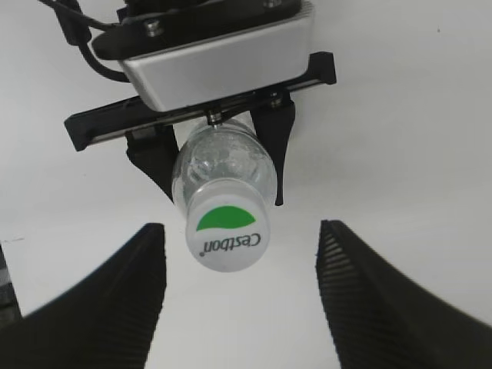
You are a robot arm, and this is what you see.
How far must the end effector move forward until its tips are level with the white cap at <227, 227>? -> approximately 0.017 m
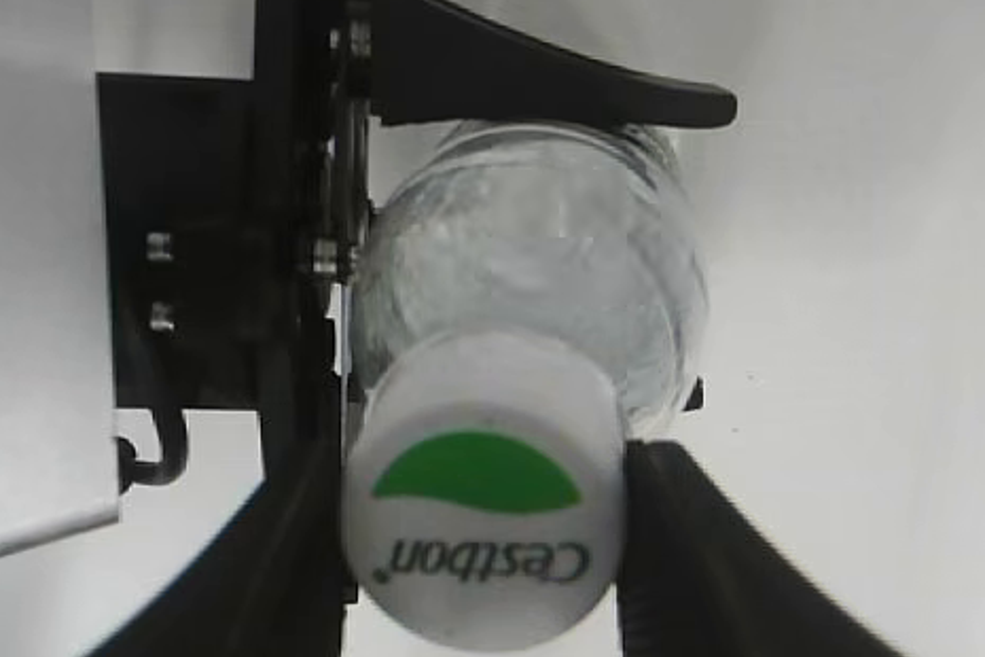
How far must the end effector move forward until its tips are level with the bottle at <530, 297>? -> approximately 0.043 m
